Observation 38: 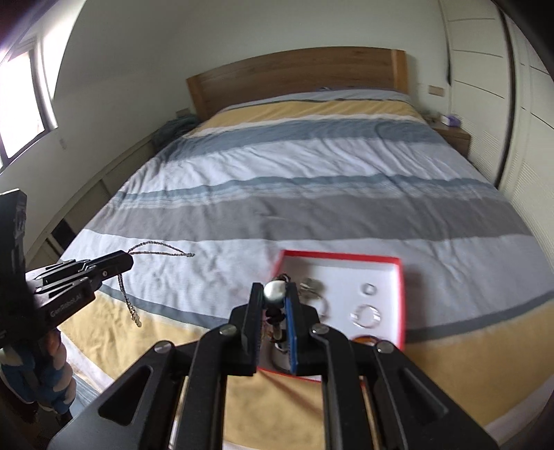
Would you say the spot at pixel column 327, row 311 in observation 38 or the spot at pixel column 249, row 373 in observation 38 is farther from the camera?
spot at pixel column 327, row 311 in observation 38

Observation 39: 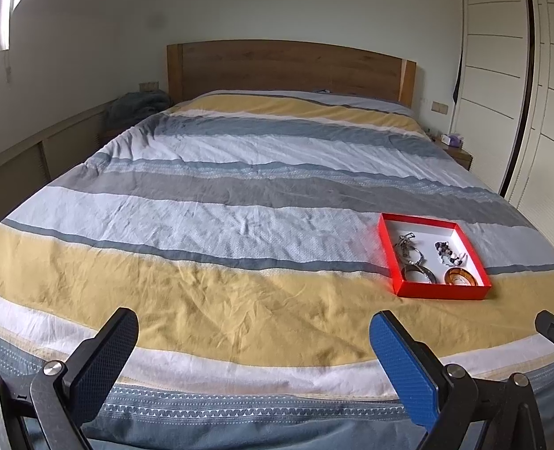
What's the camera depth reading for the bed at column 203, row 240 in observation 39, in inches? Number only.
19.6

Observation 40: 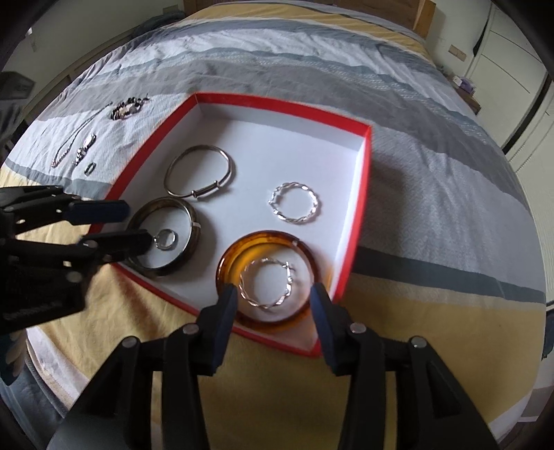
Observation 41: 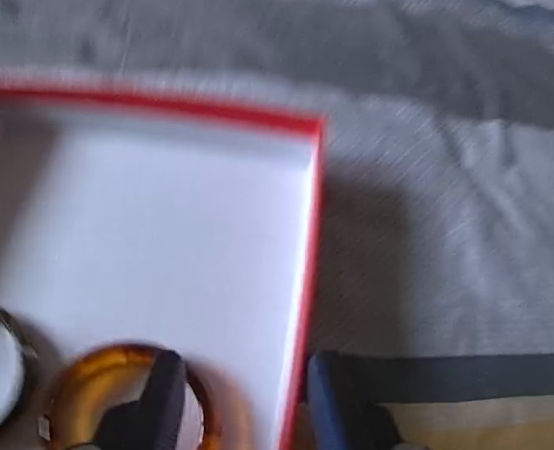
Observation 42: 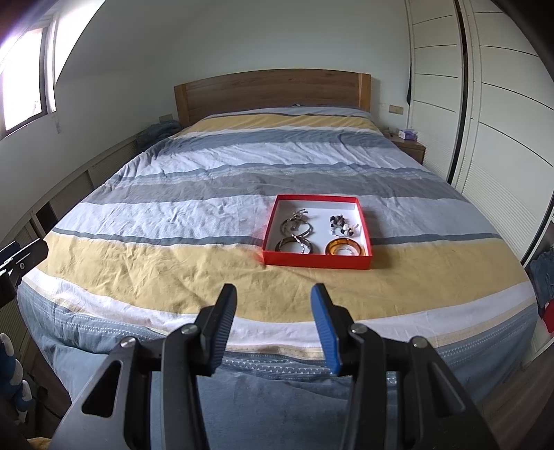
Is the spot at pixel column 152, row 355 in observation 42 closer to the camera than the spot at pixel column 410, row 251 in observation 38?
yep

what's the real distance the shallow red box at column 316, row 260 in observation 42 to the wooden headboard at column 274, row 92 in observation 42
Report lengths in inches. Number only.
71.7

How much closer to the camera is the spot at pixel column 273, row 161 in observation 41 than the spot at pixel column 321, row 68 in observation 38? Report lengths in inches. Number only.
38.5

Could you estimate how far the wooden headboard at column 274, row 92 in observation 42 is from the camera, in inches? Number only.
64.0

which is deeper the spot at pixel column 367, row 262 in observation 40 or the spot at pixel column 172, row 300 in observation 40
spot at pixel column 367, row 262 in observation 40

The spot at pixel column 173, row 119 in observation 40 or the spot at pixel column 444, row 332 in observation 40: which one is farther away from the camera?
spot at pixel column 173, row 119 in observation 40

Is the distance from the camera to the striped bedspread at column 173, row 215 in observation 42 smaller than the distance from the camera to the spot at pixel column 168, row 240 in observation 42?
nope

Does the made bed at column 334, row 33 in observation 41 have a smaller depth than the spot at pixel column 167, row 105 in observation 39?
yep

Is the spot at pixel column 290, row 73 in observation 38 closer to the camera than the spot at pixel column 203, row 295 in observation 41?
nope

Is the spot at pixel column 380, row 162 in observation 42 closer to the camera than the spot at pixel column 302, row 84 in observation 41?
nope

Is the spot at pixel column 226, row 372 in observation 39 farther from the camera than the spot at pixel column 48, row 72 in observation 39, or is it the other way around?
spot at pixel column 48, row 72 in observation 39

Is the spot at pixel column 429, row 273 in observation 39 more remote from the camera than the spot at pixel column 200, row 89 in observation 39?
nope

